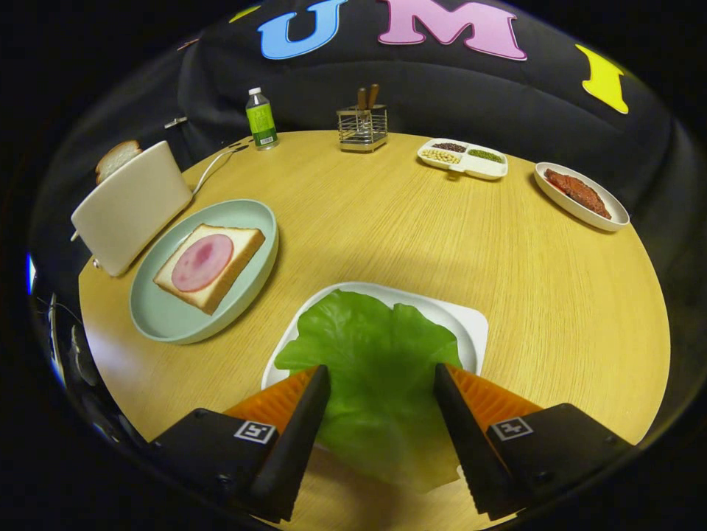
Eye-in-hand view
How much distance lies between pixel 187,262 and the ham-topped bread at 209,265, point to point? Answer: 3.8 centimeters
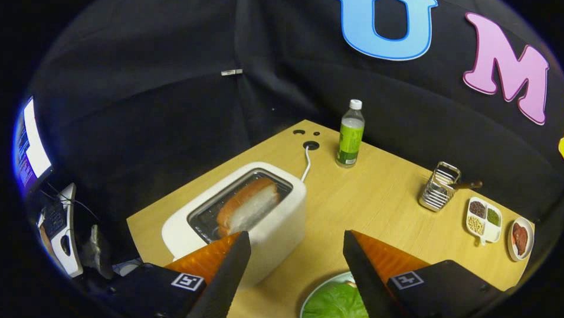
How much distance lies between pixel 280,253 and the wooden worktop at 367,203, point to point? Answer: 26.0 centimeters
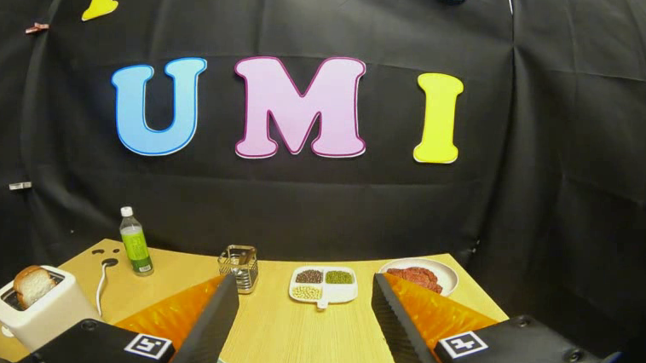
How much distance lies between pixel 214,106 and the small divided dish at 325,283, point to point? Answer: 61.1 centimeters
